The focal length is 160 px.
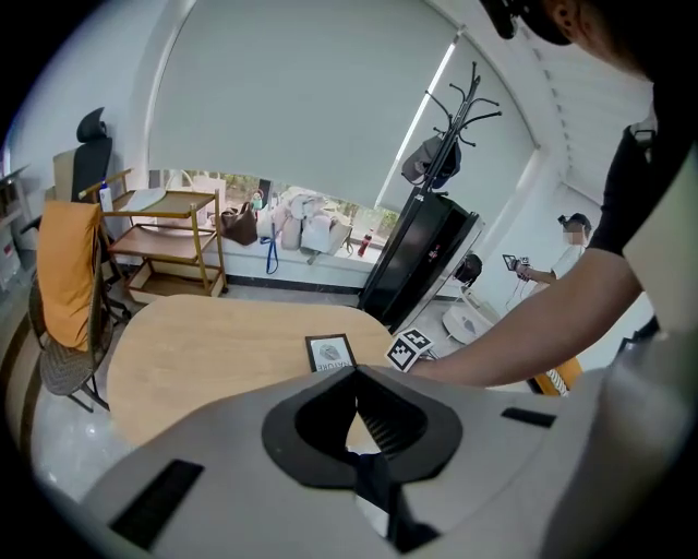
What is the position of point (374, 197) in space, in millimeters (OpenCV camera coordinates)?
(173, -645, 1173)

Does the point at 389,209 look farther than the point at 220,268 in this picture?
Yes

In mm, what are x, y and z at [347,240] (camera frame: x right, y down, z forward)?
(-39, -341, 1356)

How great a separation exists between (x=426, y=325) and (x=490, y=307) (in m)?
0.735

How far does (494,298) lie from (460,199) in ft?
4.670

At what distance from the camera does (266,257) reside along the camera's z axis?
40.56 inches

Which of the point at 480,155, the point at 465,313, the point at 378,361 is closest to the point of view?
the point at 378,361

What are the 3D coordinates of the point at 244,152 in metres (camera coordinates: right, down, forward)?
(-0.649, -0.783, 0.741)

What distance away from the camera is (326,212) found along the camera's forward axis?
111.2cm

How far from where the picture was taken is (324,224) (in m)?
1.044

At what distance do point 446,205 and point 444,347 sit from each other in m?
1.297

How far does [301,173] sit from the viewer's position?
0.931 meters

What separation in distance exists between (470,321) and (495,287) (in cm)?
74.2

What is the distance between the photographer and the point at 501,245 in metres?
1.700

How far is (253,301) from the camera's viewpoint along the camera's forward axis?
0.554m

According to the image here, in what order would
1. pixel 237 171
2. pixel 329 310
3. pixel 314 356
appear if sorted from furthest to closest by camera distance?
pixel 237 171 → pixel 329 310 → pixel 314 356

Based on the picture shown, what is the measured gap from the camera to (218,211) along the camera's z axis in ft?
2.256

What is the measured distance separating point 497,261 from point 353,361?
7.672ft

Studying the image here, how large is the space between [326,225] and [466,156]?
1346 mm

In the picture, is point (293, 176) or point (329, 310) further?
point (293, 176)

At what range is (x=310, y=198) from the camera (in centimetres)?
96.1

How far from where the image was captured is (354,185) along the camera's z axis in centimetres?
107.8

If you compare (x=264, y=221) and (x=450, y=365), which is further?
(x=264, y=221)
